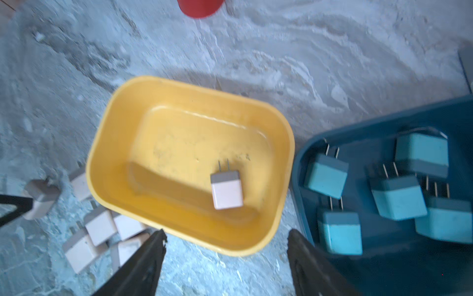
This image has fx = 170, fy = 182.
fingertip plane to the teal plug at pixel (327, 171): 11.6 cm
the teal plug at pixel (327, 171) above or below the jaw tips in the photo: above
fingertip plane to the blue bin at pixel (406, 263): 6.4 cm
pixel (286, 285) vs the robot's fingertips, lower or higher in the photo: lower
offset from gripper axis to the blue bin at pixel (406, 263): 22.1 cm to the right and 12.7 cm down
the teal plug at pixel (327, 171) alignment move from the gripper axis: 12.4 cm to the right and 3.3 cm down
